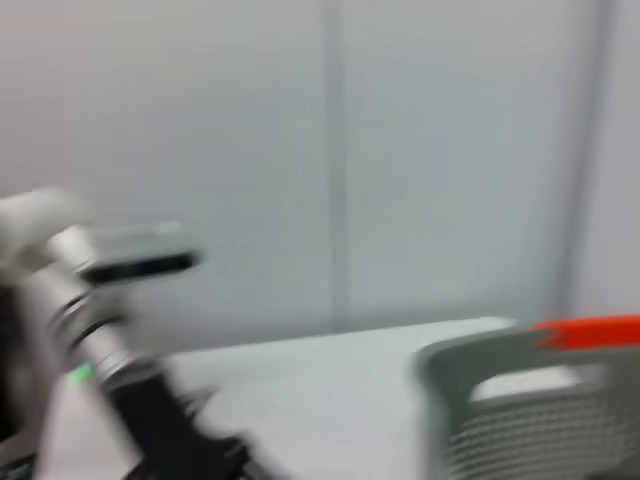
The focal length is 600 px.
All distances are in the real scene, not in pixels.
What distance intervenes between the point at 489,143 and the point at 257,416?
0.438 metres

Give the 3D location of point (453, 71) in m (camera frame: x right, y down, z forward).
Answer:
(0.152, -0.206, 0.727)

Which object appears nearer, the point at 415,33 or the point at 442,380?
the point at 442,380

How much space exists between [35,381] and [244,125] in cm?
42.3

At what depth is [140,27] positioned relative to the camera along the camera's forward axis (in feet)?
2.134

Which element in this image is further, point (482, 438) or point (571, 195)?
point (571, 195)

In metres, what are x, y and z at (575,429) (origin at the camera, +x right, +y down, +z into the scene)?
(0.202, 0.150, 0.496)

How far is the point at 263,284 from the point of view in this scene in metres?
0.800

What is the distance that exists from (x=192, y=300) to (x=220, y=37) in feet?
1.083

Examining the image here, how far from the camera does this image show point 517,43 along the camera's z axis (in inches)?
28.67

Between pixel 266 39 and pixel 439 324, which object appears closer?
pixel 266 39

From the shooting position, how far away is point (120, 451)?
602 millimetres

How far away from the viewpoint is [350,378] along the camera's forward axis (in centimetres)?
70.1

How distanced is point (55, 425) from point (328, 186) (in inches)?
16.02

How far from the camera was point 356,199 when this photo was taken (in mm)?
772

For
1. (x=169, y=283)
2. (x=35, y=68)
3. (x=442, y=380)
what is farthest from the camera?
(x=169, y=283)

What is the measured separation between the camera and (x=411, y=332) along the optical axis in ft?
2.602

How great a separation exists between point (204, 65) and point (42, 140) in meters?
0.198

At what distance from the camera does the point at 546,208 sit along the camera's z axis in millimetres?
827

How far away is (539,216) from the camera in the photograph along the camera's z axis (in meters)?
0.830

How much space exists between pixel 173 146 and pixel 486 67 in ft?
1.257

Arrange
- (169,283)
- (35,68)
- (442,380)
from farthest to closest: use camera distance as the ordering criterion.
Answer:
(169,283)
(35,68)
(442,380)

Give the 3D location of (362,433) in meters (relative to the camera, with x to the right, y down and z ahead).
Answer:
(0.037, 0.192, 0.616)
